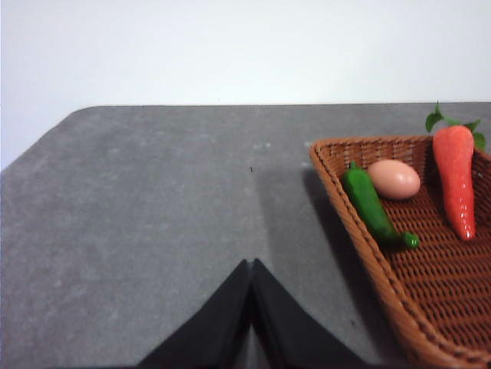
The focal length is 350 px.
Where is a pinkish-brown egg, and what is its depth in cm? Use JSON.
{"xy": [395, 179], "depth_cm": 38.0}
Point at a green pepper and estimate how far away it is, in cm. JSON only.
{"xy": [372, 206], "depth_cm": 34.7}
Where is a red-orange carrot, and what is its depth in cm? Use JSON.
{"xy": [456, 179], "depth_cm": 36.1}
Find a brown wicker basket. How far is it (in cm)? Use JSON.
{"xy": [430, 308], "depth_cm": 27.3}
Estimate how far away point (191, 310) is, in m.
0.284
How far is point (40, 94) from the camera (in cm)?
69.1
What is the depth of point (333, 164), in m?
0.416
